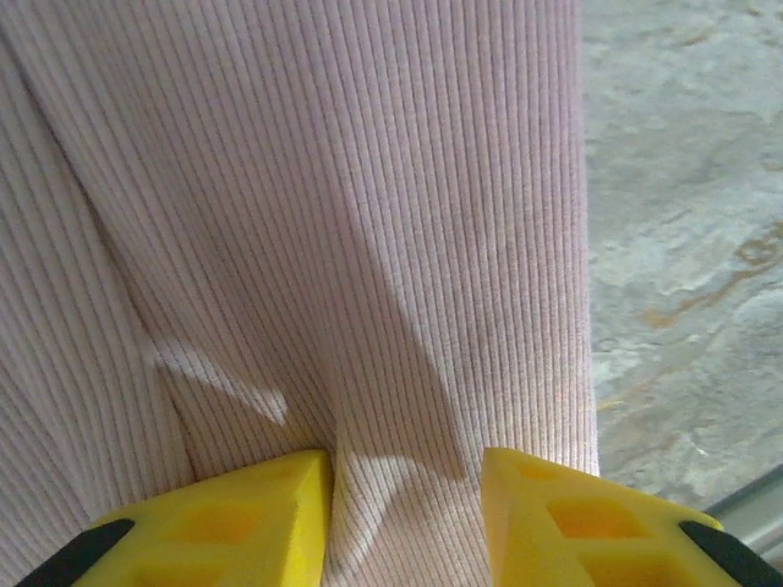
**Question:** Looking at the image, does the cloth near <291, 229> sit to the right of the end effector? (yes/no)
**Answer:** No.

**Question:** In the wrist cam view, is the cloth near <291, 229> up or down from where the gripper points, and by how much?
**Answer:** Up 5.0 centimetres.

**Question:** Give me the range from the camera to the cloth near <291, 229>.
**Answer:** About 7.2 centimetres.

